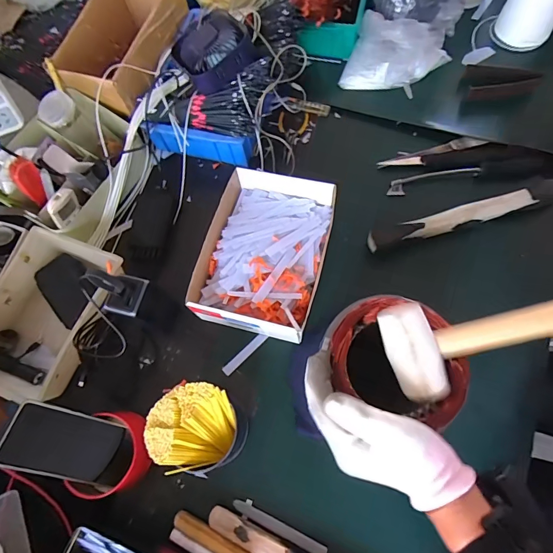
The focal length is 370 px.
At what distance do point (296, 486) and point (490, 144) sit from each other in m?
0.636

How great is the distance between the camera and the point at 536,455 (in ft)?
2.505

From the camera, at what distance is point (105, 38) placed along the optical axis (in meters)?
0.689

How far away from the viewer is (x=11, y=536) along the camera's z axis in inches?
18.81

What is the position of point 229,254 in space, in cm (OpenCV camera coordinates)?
(-7.2, -3.4, 56.9)

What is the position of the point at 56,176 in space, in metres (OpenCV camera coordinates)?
(-0.371, -0.168, 0.619)

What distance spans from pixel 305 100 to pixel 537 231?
47.3cm

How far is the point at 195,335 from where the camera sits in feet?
1.936

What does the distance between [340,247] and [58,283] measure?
0.478 m

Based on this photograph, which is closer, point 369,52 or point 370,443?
point 370,443

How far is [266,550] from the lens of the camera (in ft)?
1.504

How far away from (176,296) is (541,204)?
24.44 inches

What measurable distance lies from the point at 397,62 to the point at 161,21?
1.471 ft

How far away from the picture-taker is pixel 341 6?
72.1cm

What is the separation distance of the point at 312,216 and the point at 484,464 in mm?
425

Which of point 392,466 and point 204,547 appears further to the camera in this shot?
point 204,547

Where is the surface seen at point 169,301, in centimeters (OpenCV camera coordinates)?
(-17.5, 4.1, 60.2)

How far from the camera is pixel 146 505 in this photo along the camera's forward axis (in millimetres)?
500

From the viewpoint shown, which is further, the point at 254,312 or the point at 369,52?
the point at 369,52

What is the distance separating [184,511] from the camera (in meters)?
0.489

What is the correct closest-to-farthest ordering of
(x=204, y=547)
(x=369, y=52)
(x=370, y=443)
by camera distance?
1. (x=370, y=443)
2. (x=204, y=547)
3. (x=369, y=52)

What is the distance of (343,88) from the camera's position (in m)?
0.728

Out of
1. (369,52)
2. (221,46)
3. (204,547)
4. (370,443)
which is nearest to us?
(370,443)
